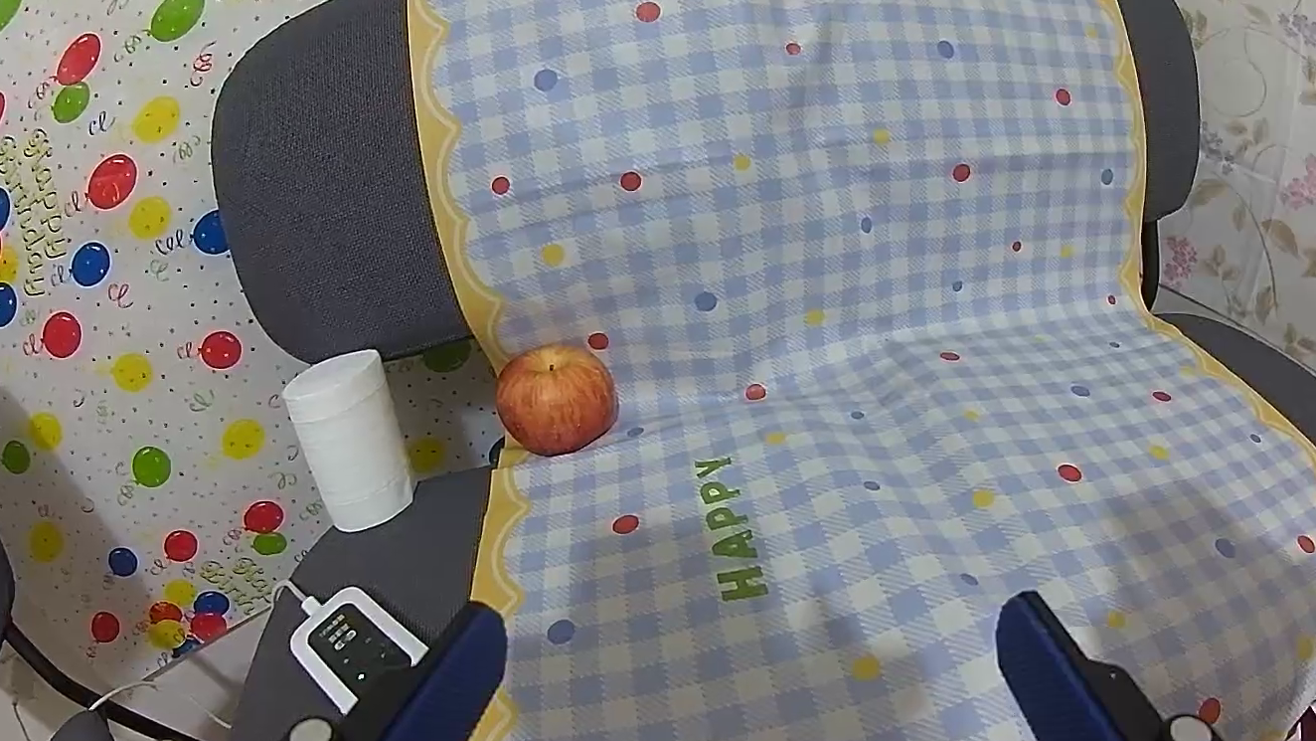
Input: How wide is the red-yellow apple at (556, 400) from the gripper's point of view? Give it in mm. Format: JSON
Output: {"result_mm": 80}
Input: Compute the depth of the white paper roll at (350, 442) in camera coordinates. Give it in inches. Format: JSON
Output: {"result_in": 13.0}
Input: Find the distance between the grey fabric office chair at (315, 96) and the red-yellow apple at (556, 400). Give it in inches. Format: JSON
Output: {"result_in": 10.9}
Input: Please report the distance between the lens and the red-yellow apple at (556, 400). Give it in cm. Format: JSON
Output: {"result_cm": 38.2}
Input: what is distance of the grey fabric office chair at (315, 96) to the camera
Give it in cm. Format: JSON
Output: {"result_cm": 28.2}
